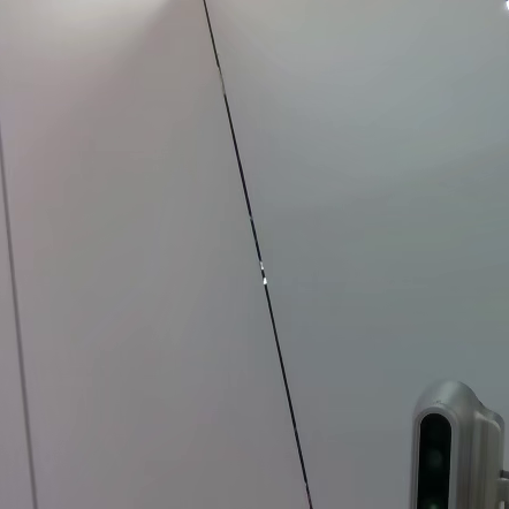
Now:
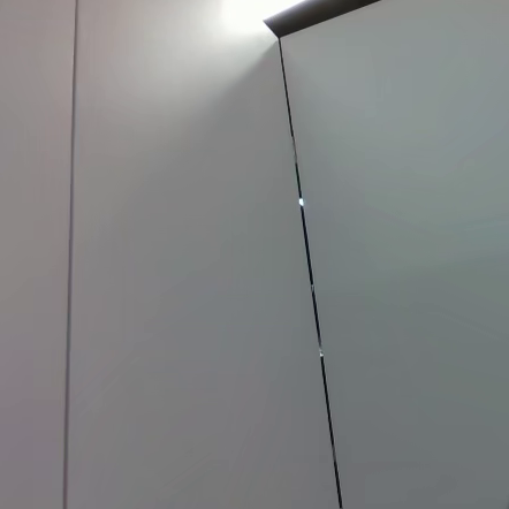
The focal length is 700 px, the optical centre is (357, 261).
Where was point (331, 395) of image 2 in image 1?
[277, 321]
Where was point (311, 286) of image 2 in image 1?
[249, 216]
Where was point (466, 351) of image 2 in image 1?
[402, 270]
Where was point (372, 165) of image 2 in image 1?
[301, 93]
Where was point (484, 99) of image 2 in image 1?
[406, 21]
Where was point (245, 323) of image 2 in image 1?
[187, 259]
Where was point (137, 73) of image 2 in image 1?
[51, 14]
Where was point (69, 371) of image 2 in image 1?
[17, 319]
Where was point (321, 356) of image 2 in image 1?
[265, 284]
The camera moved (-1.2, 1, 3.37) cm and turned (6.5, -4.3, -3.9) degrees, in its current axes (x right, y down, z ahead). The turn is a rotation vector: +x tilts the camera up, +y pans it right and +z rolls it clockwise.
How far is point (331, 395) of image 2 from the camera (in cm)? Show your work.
Same point in image 1: (277, 321)
Lens distortion: small
Corrected for the turn = (277, 321) rotated by (-6.5, 4.3, 3.9) degrees = (322, 398)
Disparity in x = 322 - 331 = -9 px, too small to triangulate
Depth ~ 89.0 cm
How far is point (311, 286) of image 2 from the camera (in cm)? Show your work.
Same point in image 1: (249, 216)
Lens distortion: small
Corrected for the turn = (249, 216) rotated by (-6.5, 4.3, 3.9) degrees = (303, 290)
Disparity in x = 303 - 311 = -8 px, too small to triangulate
Depth ~ 95.8 cm
